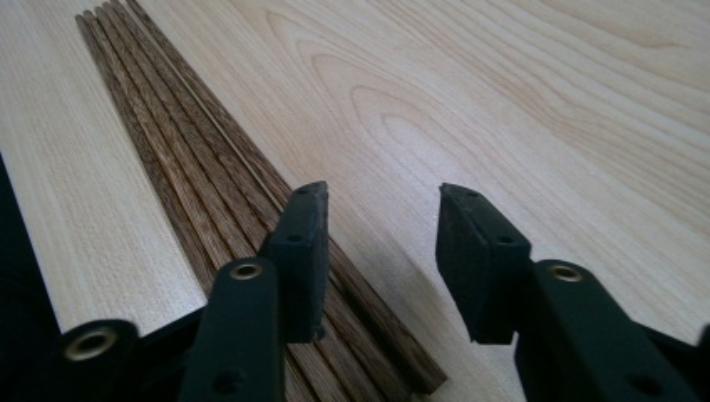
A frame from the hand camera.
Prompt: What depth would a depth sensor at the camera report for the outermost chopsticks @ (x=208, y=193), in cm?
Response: about 14.0 centimetres

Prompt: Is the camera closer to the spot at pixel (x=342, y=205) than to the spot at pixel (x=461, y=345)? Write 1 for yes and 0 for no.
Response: 0

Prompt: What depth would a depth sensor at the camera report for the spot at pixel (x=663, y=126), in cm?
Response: about 14.3 centimetres

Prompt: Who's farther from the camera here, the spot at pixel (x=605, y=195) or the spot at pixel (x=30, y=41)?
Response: the spot at pixel (x=30, y=41)

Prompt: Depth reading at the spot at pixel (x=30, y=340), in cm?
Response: about 11.6 centimetres

